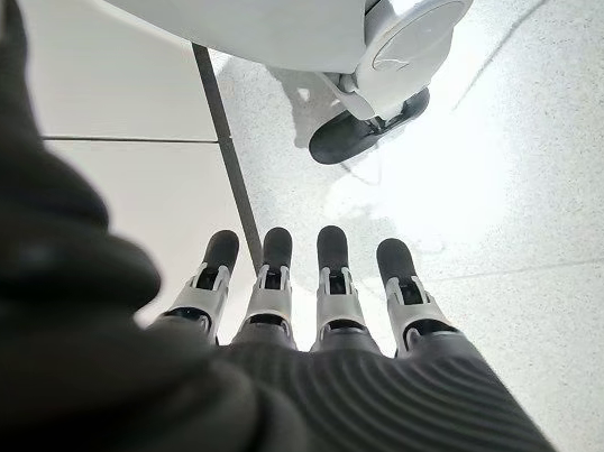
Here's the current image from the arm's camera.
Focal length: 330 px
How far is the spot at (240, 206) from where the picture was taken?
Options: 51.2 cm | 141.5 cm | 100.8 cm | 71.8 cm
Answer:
51.2 cm
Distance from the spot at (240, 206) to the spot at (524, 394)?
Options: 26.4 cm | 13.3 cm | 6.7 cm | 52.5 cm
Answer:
52.5 cm
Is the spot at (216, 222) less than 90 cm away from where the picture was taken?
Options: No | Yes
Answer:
Yes
